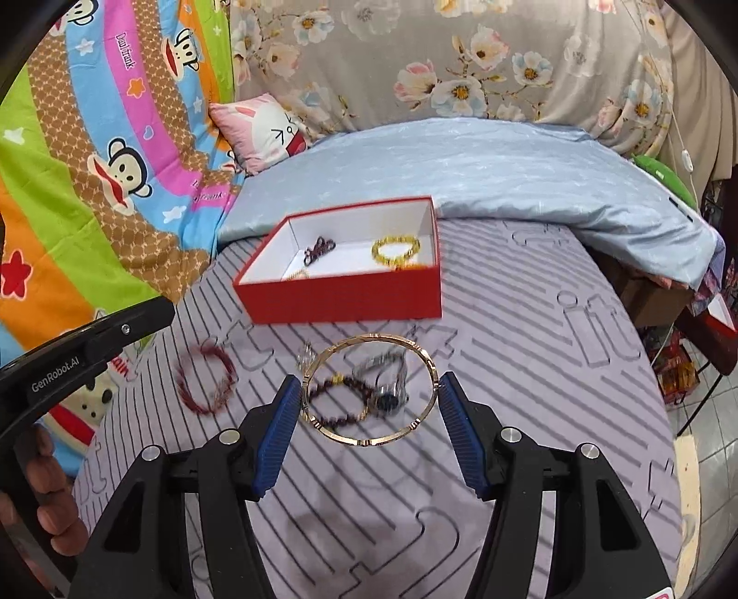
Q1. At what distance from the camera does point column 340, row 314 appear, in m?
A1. Approximately 0.306m.

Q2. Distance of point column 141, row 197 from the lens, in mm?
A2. That's 460mm.

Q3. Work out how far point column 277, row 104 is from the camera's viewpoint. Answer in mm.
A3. 933mm from the camera.

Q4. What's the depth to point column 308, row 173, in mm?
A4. I'd estimate 704mm.

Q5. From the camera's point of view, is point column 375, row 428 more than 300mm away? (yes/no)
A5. No.

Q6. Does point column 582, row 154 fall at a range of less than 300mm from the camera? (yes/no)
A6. No.

